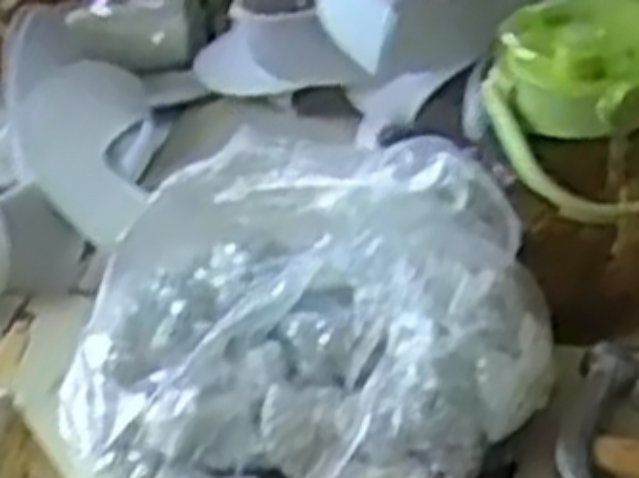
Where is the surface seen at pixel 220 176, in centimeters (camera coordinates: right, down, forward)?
(-5.0, -3.1, 70.4)

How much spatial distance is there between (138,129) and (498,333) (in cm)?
35.8

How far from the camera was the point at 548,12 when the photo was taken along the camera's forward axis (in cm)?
72.2

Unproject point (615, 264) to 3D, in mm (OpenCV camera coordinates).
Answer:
(157, 14, 743)

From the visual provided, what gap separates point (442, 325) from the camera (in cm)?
66.7

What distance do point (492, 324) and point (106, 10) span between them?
466mm

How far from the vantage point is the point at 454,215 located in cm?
67.3

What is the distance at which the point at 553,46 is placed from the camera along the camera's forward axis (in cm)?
68.5

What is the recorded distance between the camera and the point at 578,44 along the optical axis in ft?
2.229

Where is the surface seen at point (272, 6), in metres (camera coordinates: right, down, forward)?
(-0.029, -0.144, 0.875)

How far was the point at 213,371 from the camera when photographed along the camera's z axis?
67.8 cm

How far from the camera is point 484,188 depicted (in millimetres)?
688

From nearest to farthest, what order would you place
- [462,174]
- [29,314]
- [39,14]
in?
[462,174] → [29,314] → [39,14]

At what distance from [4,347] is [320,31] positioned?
25.8 centimetres

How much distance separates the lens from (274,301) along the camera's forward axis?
640 millimetres

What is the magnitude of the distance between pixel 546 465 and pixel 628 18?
22.0 centimetres

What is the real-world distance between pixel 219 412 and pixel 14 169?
32.1 centimetres

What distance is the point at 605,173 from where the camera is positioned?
706 millimetres

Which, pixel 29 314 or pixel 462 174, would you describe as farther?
pixel 29 314

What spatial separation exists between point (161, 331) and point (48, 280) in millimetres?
220

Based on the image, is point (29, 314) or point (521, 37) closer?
point (521, 37)

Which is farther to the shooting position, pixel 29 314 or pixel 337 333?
pixel 29 314

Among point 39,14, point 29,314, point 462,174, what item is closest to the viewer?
point 462,174
